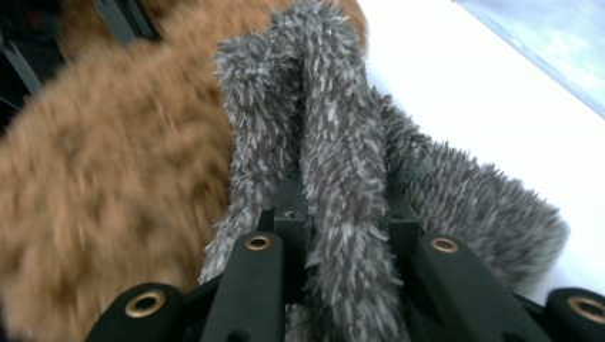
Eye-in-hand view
The camera is separated from the spot at pixel column 296, row 124 by one hundred millimetres.
Seen from the camera, of the spot at pixel column 251, row 154 and the spot at pixel column 433, row 268 the further one is the spot at pixel column 251, row 154.
Looking through the camera, the spot at pixel column 375, row 211 is about seventy-three millimetres away.
The spot at pixel column 528, row 70 sits deeper in the scene than the spot at pixel column 365, row 184, by one hundred thirty-four millimetres.
The distance from the camera to the spot at pixel column 411, row 71 is two hundred thirty-two millimetres.
The real-world distance between the spot at pixel column 296, row 124 and the spot at pixel column 411, row 71 is approximately one hundred sixty-eight millimetres.
Measured in 3D, the distance from the spot at pixel column 433, row 268 to the spot at pixel column 528, row 70 is two hundred fourteen millimetres.
The spot at pixel column 365, row 184 and the spot at pixel column 375, row 211 sit about seven millimetres from each other.
